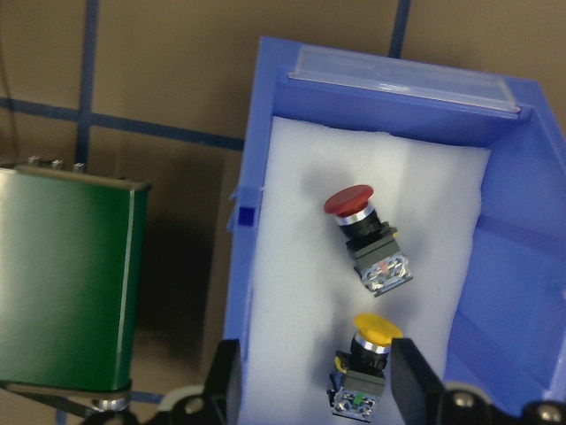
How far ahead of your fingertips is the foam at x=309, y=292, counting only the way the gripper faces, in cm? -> Approx. 17.0 centimeters.
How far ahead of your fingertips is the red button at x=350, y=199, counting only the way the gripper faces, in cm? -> Approx. 13.6 centimeters.
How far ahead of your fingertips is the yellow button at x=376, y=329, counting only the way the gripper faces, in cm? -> Approx. 14.8 centimeters.
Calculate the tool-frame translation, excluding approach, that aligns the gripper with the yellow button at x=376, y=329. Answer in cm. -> It's 5.7 centimeters right and 4.8 centimeters down.
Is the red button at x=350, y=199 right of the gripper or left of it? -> The red button at x=350, y=199? right.
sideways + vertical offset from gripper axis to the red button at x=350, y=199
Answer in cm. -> It's 3.4 centimeters right and 5.2 centimeters up.
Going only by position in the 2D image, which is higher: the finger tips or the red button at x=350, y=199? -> In the 2D image, the red button at x=350, y=199 appears higher than the finger tips.
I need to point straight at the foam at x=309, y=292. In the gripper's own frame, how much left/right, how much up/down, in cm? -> Move 0.8 centimeters right and 2.6 centimeters down.
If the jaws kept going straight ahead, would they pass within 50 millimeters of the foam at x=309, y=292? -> Yes.
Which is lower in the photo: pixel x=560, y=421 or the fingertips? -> In the photo, pixel x=560, y=421 appears lower than the fingertips.
